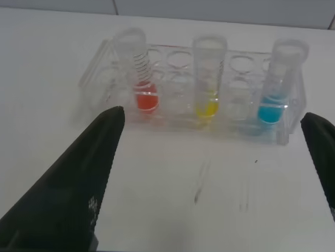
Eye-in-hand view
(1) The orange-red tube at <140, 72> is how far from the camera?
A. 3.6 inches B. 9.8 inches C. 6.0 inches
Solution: B
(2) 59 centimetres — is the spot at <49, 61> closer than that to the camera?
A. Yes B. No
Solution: A
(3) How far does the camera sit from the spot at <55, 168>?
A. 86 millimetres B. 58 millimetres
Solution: A
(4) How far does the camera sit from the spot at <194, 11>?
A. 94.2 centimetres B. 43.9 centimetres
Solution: B
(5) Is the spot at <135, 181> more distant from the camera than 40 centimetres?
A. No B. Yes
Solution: A
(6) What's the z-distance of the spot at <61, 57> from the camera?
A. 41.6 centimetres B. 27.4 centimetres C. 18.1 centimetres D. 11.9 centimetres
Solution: A
